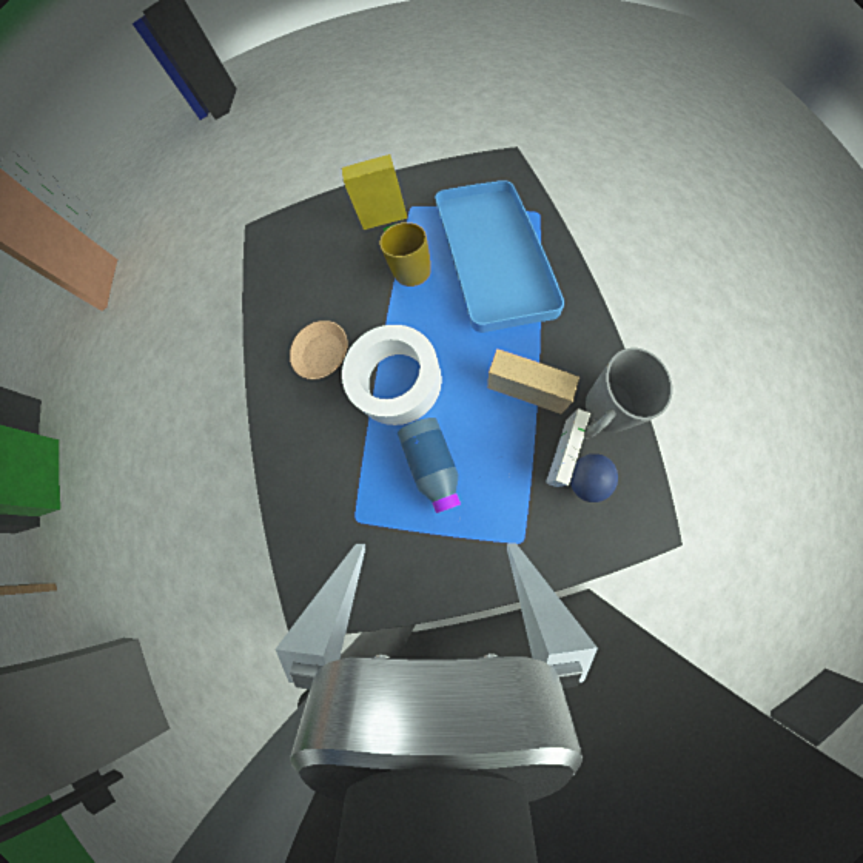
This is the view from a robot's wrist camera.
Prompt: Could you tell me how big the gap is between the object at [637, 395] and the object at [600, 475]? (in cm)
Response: 2

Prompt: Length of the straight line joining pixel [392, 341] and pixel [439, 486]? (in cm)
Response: 18

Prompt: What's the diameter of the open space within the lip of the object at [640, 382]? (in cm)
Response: 7

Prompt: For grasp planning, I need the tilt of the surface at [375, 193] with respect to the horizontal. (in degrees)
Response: 90

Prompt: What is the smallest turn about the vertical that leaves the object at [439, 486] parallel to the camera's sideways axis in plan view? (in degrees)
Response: 69

